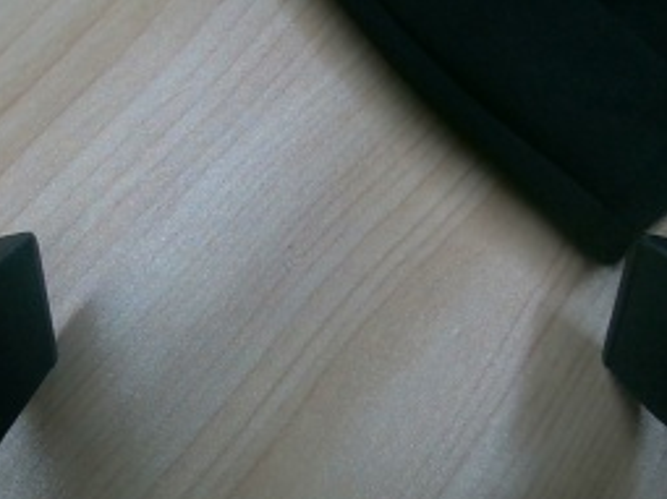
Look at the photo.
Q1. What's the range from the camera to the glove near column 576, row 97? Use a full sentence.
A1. The glove near column 576, row 97 appears at a camera distance of 0.112 m.

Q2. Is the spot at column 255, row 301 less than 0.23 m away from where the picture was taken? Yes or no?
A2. yes

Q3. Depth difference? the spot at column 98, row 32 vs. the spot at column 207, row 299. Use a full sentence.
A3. The difference in camera distance, the spot at column 98, row 32 minus the spot at column 207, row 299, is 0.023 m.

